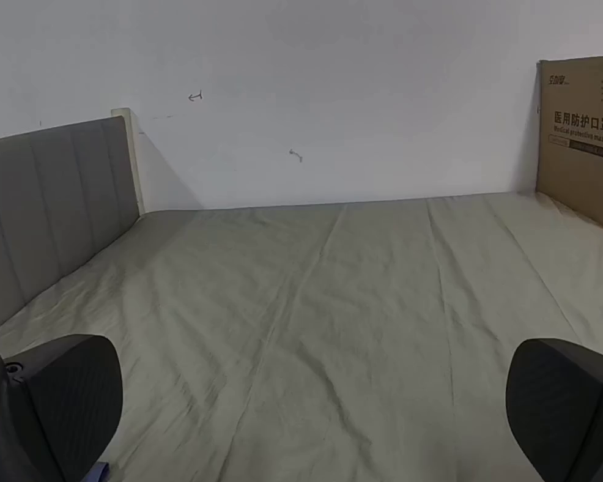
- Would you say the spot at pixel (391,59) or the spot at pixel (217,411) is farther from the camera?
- The spot at pixel (391,59).
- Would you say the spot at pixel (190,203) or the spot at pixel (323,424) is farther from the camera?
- The spot at pixel (190,203).
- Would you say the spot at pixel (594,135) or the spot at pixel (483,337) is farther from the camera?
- The spot at pixel (594,135).
